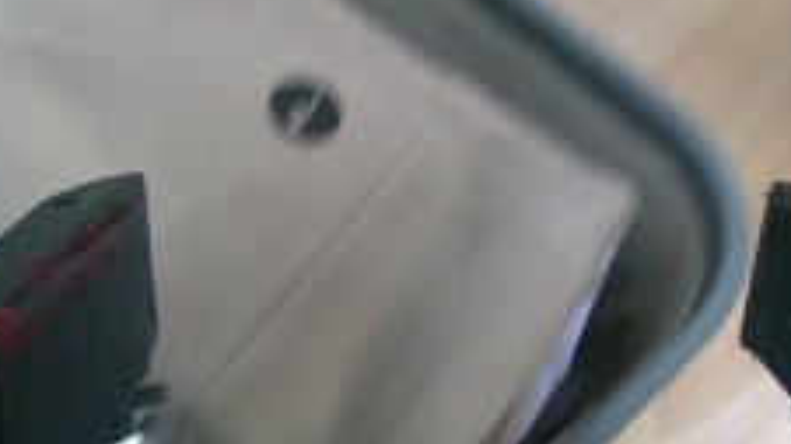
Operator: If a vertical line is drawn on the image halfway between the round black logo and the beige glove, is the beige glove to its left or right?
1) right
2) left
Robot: 2) left
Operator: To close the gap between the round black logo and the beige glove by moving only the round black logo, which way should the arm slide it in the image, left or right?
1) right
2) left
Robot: 2) left
